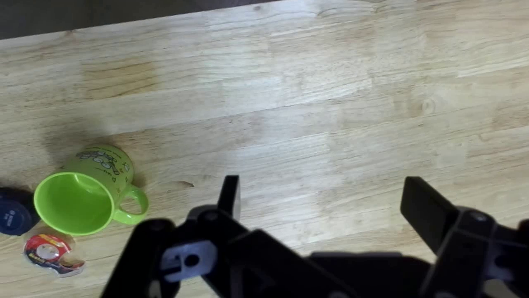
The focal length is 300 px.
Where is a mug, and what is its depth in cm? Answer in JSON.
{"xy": [81, 193], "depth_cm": 42.4}
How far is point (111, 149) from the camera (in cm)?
41.9
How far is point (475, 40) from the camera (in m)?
0.446
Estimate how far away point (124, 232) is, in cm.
48.5
